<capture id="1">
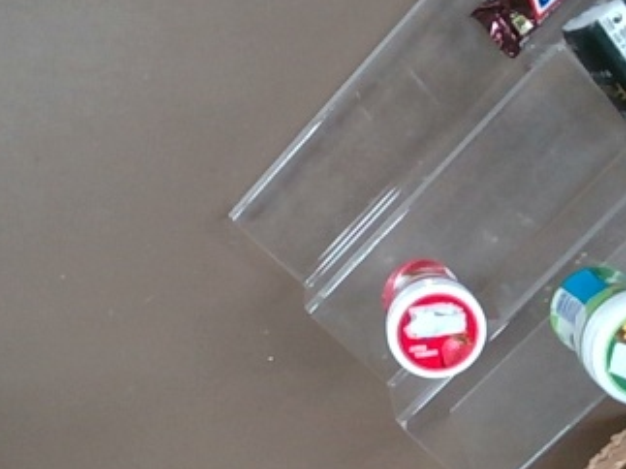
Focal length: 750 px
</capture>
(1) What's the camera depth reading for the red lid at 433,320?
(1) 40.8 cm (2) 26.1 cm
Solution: 1
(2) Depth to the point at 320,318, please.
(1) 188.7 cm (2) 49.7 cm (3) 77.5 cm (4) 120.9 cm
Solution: 2
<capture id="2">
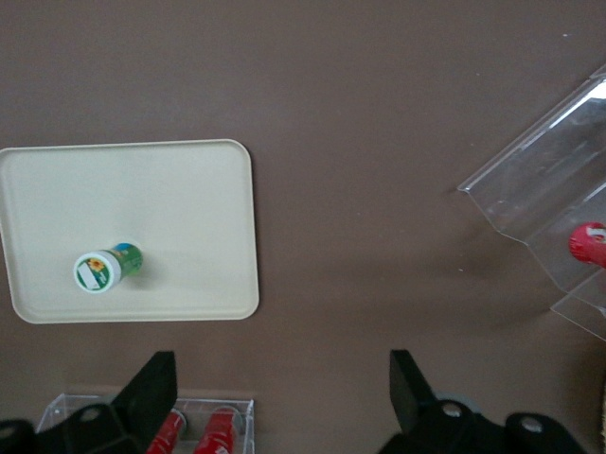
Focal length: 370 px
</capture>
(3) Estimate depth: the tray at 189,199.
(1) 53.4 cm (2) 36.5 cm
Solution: 1
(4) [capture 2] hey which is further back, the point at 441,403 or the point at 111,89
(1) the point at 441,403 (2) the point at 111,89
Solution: 2
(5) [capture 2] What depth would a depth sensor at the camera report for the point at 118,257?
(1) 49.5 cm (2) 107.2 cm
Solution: 1
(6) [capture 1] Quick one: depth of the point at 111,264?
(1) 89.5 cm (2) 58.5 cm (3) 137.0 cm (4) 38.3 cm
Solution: 2
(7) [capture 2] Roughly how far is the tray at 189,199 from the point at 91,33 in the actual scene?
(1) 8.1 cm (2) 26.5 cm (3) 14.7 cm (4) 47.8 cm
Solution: 2
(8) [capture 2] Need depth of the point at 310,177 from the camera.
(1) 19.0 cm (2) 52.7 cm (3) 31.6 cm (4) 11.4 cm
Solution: 2
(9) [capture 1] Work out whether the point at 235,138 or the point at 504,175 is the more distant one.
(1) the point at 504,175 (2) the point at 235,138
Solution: 2
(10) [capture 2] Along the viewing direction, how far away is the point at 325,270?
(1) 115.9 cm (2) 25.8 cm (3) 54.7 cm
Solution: 3
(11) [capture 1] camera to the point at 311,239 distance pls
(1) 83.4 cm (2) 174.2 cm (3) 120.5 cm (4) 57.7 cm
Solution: 4
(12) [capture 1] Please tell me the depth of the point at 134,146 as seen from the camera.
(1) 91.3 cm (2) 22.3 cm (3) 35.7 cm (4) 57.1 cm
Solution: 4
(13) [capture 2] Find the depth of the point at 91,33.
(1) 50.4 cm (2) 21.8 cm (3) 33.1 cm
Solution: 1
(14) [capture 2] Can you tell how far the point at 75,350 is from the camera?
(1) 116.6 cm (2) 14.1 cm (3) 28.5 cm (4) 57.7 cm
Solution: 4
